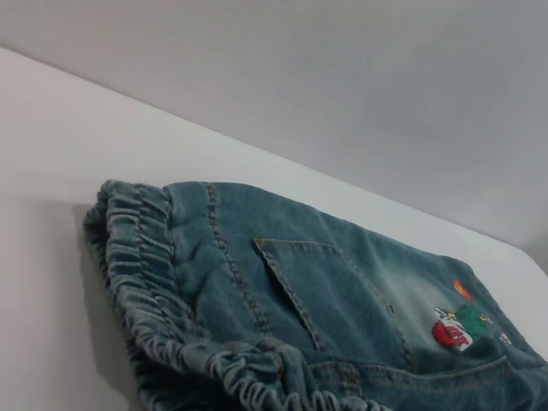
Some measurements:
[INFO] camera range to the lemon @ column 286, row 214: can't see any lemon
